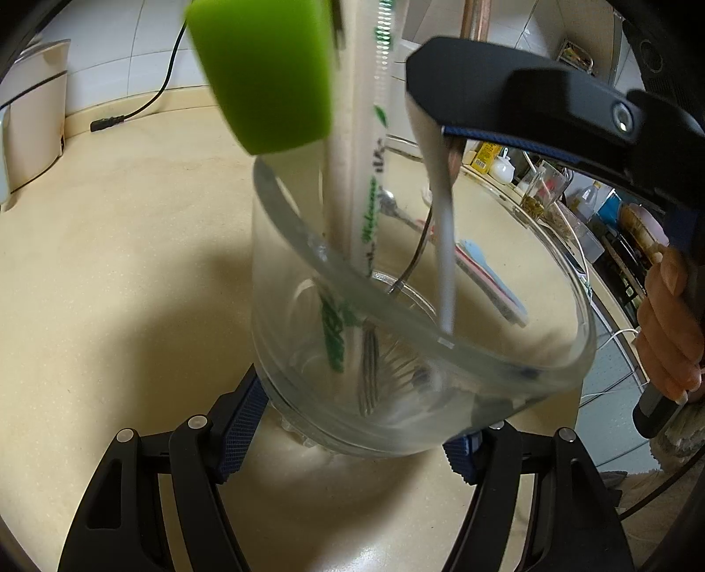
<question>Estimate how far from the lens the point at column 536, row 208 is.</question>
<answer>0.393 m</answer>
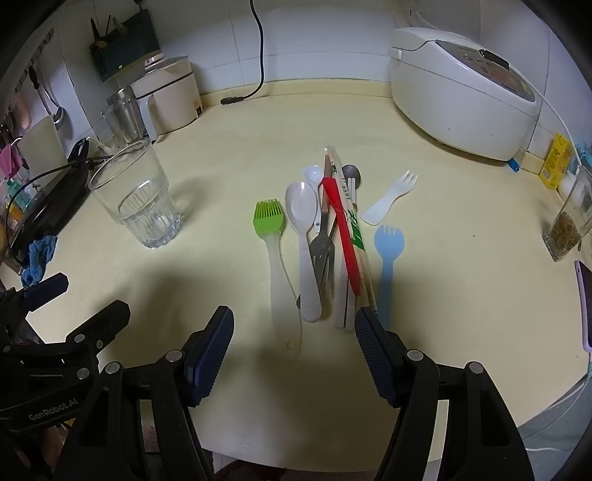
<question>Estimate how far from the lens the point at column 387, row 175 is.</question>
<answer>0.261 m</answer>
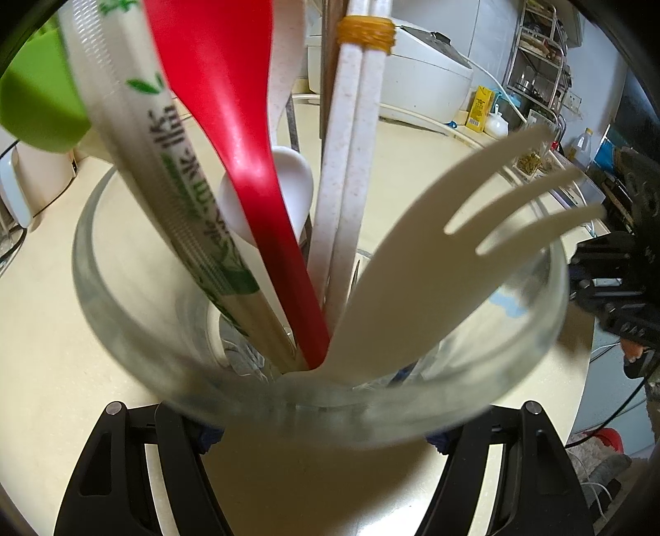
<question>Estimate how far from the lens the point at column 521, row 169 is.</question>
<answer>0.334 m</answer>
